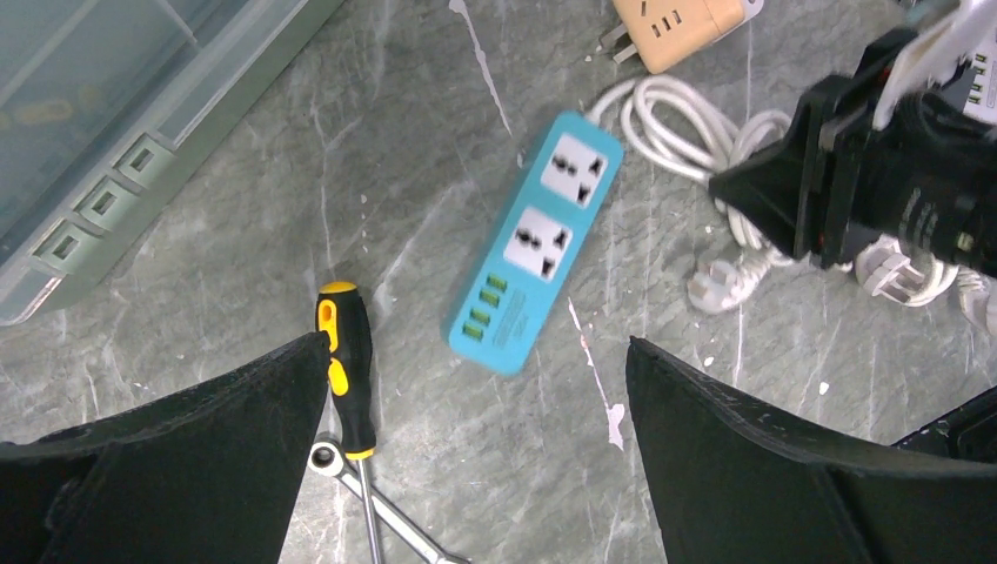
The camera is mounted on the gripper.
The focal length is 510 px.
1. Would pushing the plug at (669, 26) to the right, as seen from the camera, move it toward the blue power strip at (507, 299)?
no
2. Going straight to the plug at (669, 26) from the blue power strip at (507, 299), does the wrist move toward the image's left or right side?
right
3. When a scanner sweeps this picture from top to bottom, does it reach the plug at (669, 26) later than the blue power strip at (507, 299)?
no
